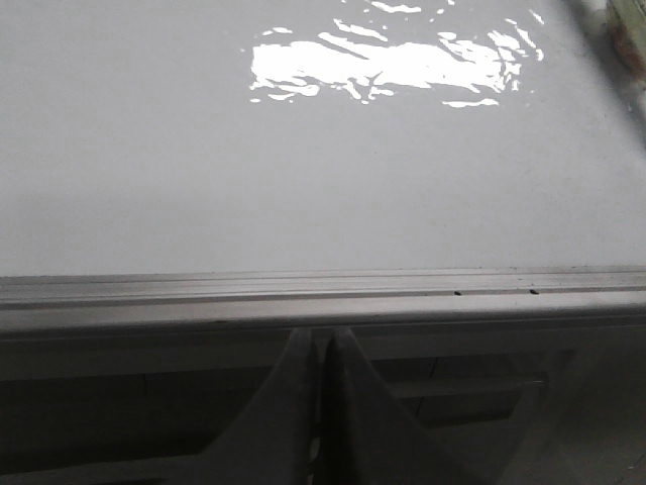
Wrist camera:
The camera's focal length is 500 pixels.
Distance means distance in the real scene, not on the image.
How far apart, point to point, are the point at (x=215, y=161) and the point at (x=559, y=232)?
About 14.9 centimeters.
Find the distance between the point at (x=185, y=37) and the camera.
It's 19.9 centimeters away.
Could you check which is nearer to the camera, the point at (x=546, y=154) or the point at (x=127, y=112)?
The point at (x=127, y=112) is closest.
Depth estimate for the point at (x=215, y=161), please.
I'd say 19.4 centimeters.
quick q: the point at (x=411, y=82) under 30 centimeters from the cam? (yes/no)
Yes.
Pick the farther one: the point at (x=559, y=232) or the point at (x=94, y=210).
The point at (x=559, y=232) is further.
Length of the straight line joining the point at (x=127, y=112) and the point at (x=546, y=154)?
Straight line: 17.6 centimeters.
